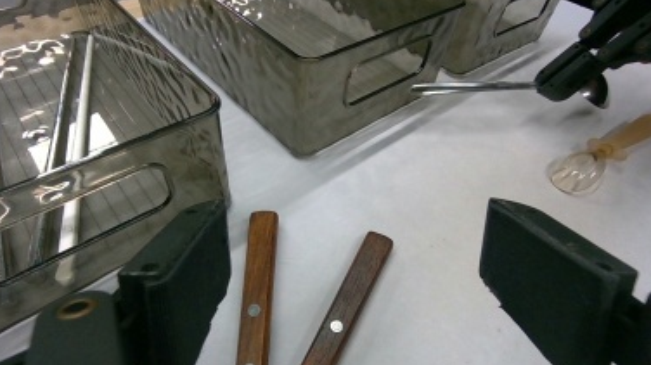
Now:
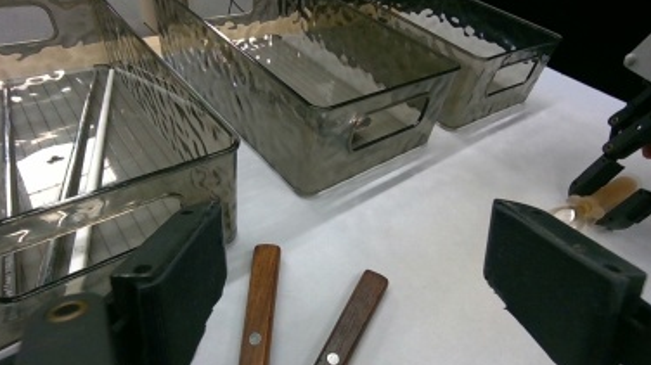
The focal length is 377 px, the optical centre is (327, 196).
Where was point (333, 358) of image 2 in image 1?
[336, 326]
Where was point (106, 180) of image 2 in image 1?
[91, 153]
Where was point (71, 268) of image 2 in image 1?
[61, 248]
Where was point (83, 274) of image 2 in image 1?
[73, 252]
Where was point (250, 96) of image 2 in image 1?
[235, 52]
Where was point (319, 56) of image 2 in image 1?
[312, 5]
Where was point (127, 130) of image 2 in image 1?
[111, 100]
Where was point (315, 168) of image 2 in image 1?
[310, 127]
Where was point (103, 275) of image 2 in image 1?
[93, 254]
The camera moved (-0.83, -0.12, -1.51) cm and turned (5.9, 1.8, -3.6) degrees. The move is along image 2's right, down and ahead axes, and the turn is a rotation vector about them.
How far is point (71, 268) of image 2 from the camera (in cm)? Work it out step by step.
In image 1: (61, 248)
Lens distortion: small
With the camera's turn undone = (61, 248) rotated by (-5.9, -1.8, 3.6) degrees = (34, 272)
Disparity in x = 34 - 71 = -37 px
Pixels from centre = 34 - 327 = -293 px
Depth = (focal length · move right - pixels from centre · move ahead) / disparity = (377 · (-0.83) - (-293) · (-1.51)) / (-37) = (-312.91 - 442.43) / (-37) = -755.34 / (-37) = 20.4 cm
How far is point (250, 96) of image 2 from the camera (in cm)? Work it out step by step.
In image 1: (235, 52)
Lens distortion: small
With the camera's turn undone = (235, 52) rotated by (-5.9, -1.8, 3.6) degrees = (234, 88)
Disparity in x = 234 - 250 = -16 px
Pixels from centre = 234 - 327 = -93 px
Depth = (focal length · move right - pixels from centre · move ahead) / disparity = (377 · (-0.83) - (-93) · (-1.51)) / (-16) = (-312.91 - 140.43) / (-16) = -453.34 / (-16) = 28.3 cm
